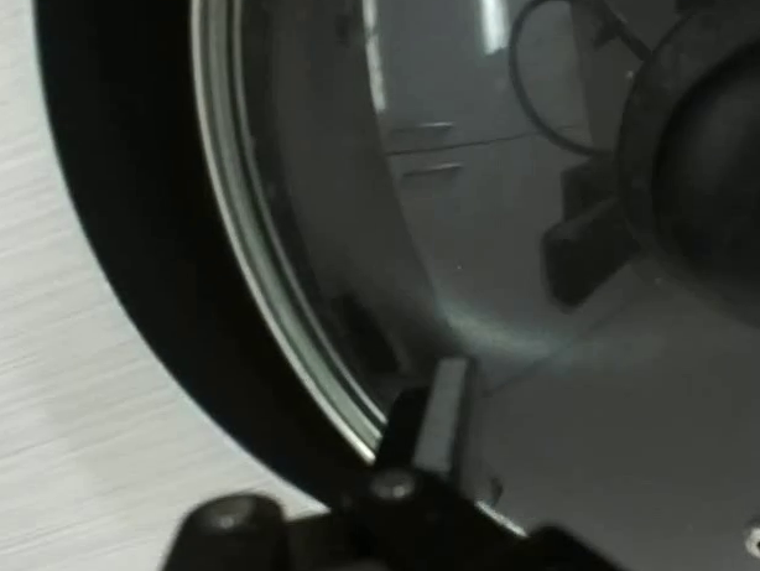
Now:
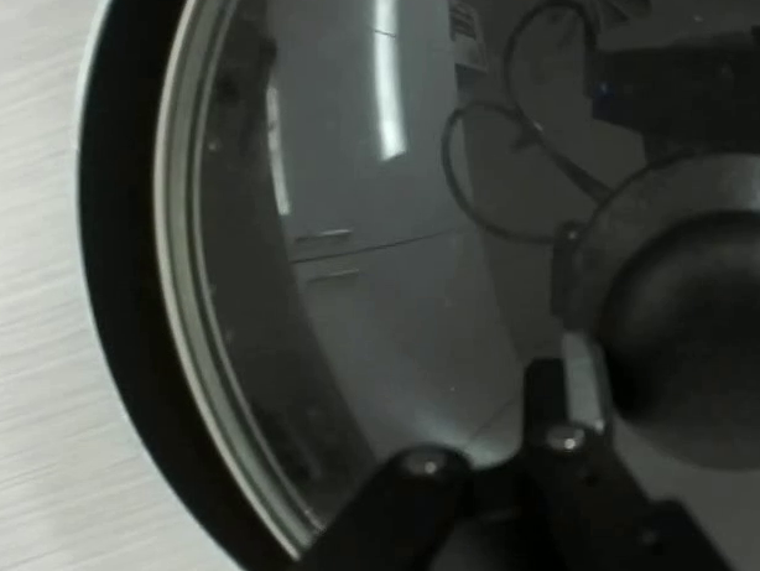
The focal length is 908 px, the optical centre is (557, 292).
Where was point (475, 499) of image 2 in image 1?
on the gripper
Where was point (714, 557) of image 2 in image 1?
on the gripper
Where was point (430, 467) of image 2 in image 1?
on the gripper
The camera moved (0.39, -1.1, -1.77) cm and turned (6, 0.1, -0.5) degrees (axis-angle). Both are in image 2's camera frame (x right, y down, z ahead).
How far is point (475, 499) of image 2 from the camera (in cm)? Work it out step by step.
Same point in image 1: it moves with the camera, so can't triangulate
Depth by eye ≈ 12.0 cm
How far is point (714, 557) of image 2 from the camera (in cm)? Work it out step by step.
Same point in image 1: it moves with the camera, so can't triangulate
Depth by eye ≈ 9.6 cm
